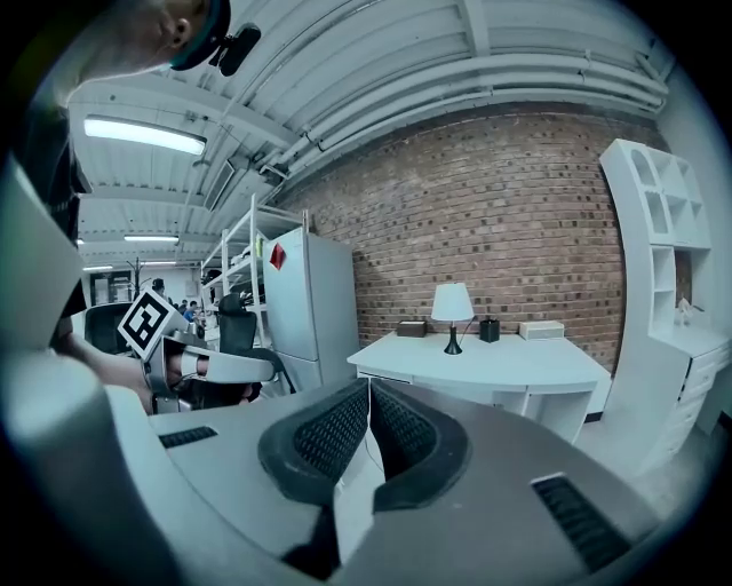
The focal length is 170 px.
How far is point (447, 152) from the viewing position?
3.481ft

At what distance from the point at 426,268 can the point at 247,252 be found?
66.47 inches

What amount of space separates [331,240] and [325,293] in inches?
15.97

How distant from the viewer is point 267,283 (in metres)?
1.229

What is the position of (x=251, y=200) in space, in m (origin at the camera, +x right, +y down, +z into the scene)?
(-1.804, -1.449, 2.150)

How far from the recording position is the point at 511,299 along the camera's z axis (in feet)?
3.165

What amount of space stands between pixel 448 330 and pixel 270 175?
2639 millimetres

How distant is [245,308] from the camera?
122.6 centimetres

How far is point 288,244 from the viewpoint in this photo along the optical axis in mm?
1068

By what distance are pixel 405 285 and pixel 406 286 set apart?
0.044 ft

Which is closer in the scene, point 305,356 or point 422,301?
point 305,356

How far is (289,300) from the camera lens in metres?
1.108

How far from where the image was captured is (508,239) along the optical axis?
0.942 meters

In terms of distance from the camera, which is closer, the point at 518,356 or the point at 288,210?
the point at 518,356

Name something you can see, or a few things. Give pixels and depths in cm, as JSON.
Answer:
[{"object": "lamp", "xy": [452, 303], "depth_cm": 78.3}, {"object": "black container", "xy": [488, 331], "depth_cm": 89.3}]

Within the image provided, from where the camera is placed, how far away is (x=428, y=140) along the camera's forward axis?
111.7cm

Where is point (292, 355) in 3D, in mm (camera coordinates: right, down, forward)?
(-557, 437, 1158)

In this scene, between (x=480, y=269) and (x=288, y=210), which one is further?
(x=288, y=210)
